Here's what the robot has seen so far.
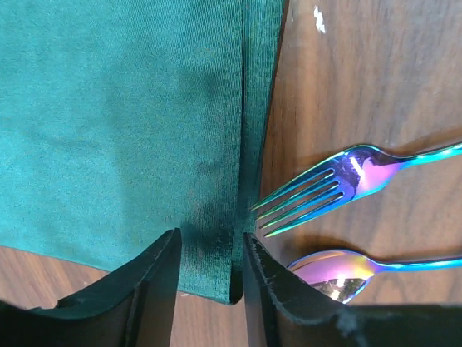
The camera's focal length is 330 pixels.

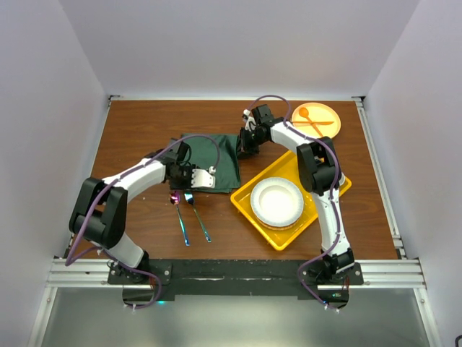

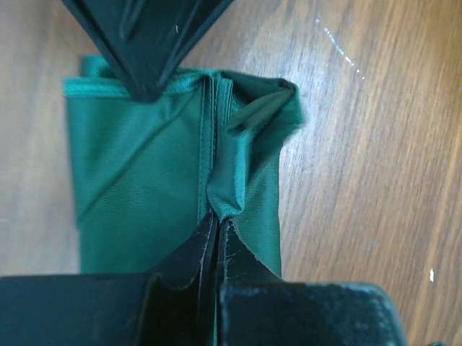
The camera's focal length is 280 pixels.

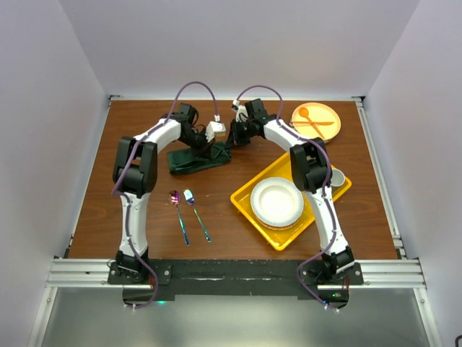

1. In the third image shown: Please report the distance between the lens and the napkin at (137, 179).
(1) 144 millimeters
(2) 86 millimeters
1
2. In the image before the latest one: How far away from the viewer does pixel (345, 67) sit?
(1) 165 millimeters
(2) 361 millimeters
1
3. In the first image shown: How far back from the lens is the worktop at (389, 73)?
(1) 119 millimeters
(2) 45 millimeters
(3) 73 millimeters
1
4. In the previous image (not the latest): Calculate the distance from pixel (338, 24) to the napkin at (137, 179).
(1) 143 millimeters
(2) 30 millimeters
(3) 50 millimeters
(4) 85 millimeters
1
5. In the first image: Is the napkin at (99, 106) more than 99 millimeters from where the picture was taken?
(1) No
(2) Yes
2
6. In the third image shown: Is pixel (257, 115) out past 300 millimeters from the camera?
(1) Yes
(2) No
2
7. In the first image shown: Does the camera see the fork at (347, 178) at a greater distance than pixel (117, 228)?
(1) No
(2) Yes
1
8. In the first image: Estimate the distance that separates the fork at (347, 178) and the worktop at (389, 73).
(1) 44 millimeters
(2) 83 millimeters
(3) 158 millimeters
1
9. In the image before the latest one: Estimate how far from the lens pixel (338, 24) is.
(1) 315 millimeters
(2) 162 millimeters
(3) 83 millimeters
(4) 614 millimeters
2
